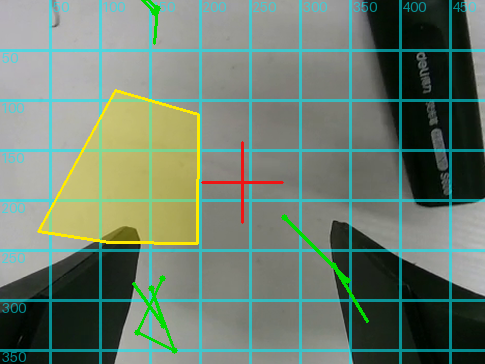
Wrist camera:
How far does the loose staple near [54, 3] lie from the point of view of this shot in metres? About 0.176 m from the camera.
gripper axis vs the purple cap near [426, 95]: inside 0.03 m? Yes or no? no
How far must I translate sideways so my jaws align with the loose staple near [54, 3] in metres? 0.079 m left.
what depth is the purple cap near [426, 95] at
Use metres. Roughly 0.128 m.
